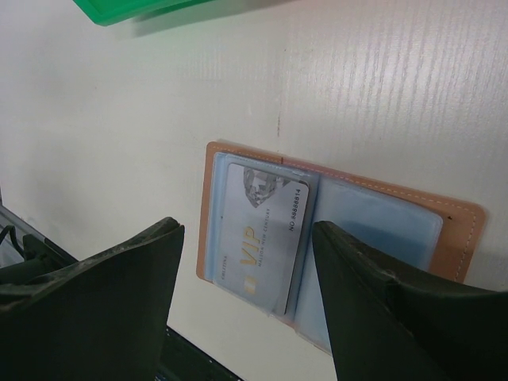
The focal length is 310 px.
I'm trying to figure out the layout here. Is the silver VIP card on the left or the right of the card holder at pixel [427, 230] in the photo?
Left.
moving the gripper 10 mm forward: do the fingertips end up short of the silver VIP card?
Yep.
